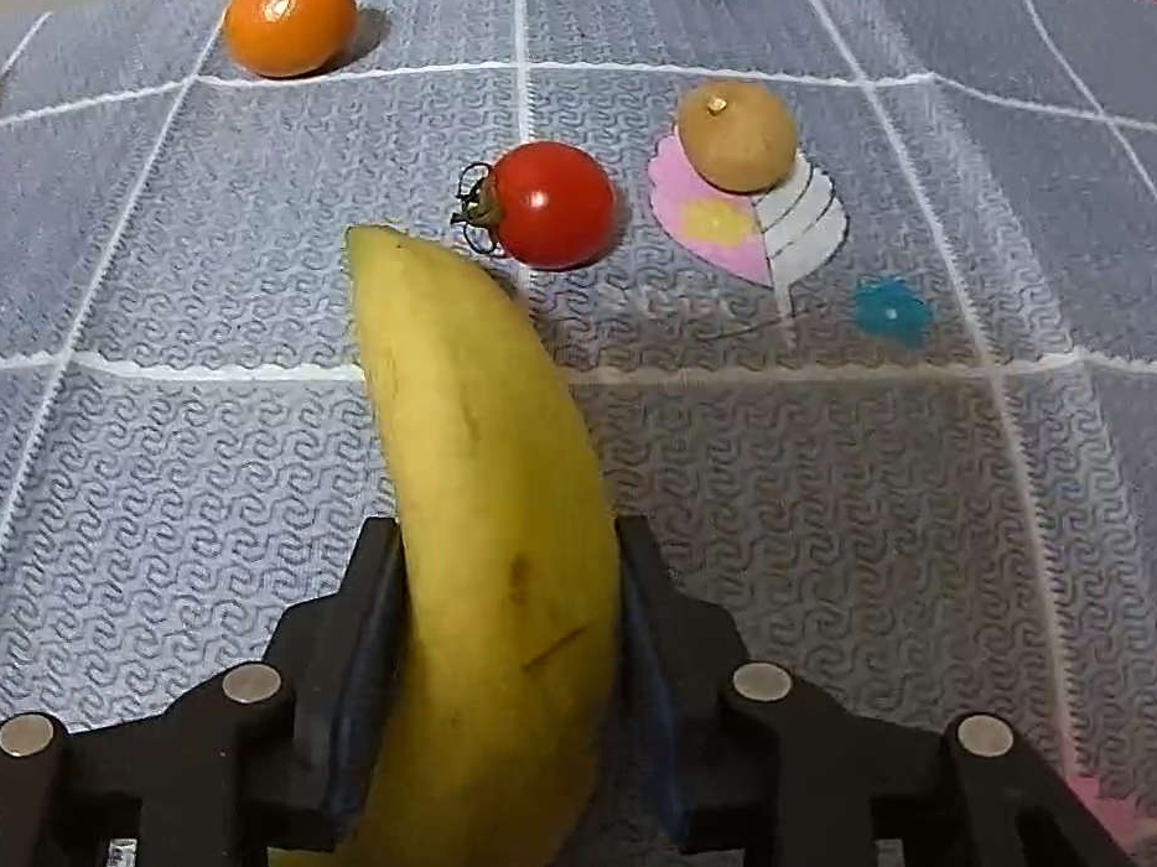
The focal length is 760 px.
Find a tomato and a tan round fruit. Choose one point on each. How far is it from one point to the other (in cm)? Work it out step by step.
Tomato: pixel (543, 198), depth ≈ 15.4 cm
Tan round fruit: pixel (736, 130), depth ≈ 16.5 cm
Difference in the image plane ≈ 4.9 cm
Depth difference = 16.5 - 15.4 = 1.1 cm
Distance = √(difference in the image plane² + depth difference²) = √(4.9² + 1.1²) = 5.0 cm
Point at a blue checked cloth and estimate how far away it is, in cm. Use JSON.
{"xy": [117, 505], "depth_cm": 13.8}
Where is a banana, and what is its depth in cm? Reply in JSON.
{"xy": [481, 785], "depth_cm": 8.7}
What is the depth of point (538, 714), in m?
0.093
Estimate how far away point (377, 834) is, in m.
0.082
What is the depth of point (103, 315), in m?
0.167
